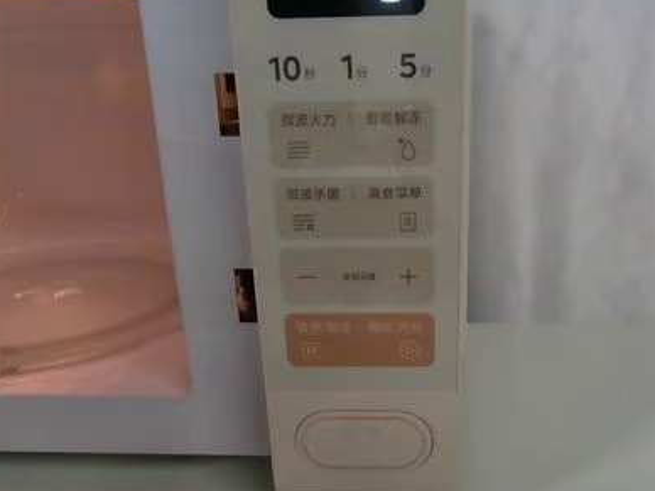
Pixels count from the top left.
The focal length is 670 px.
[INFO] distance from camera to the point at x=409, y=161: 0.240 m
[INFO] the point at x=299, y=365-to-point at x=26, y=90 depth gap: 0.248 m
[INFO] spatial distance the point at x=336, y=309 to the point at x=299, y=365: 0.029 m
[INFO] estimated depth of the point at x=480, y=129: 0.536 m
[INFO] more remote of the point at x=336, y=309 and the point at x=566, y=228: the point at x=566, y=228
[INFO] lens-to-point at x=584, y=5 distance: 0.502 m
